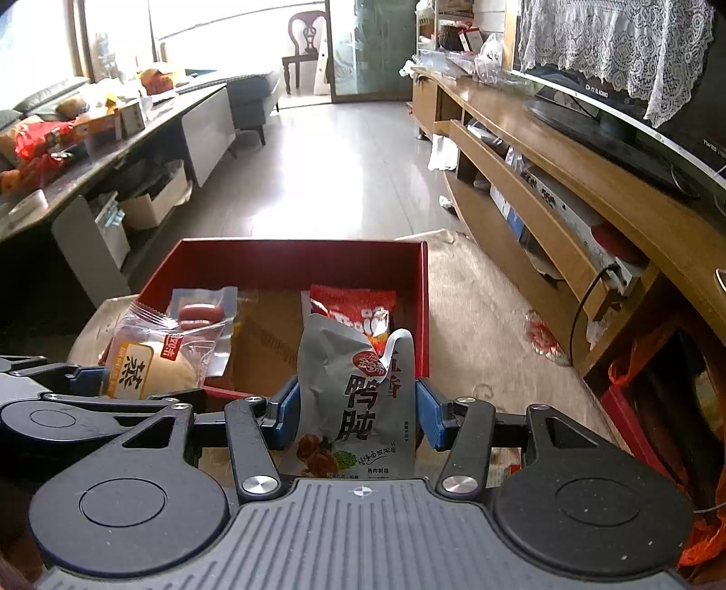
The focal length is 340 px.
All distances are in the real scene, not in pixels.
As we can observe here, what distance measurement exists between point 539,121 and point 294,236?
70.4cm

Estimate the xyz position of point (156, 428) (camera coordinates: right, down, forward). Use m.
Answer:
(-0.054, 0.032, 0.073)

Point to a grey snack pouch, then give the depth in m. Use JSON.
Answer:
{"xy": [358, 399], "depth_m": 0.129}

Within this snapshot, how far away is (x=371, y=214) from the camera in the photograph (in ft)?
3.288

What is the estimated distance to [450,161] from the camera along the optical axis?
938mm

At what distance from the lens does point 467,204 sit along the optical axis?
79.2cm

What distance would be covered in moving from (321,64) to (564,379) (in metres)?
3.027

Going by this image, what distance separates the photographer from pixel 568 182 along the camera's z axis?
0.354 m

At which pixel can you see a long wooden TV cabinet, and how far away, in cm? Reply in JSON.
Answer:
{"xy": [567, 181], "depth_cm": 35.5}

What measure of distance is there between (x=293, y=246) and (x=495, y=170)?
45.3cm

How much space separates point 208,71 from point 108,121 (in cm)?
168.7

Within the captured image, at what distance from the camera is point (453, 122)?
0.767 m

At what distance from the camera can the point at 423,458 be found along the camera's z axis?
238 millimetres

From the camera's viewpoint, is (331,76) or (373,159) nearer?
(373,159)

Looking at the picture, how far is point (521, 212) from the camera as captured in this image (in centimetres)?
50.3

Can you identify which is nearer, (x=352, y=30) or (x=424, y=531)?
(x=424, y=531)

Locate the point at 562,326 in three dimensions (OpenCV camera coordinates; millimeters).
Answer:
(347, 34, 513)

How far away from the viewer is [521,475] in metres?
0.055

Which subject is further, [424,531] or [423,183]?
[423,183]
